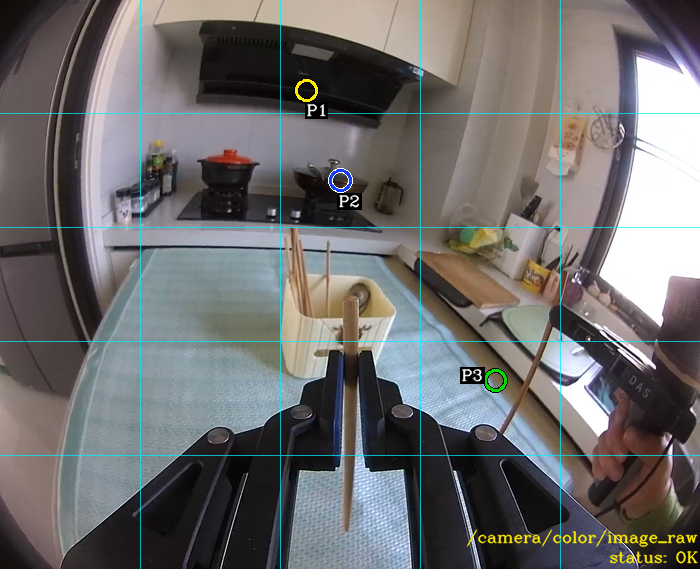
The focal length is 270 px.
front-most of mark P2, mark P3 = Mark P3
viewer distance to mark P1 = 93 centimetres
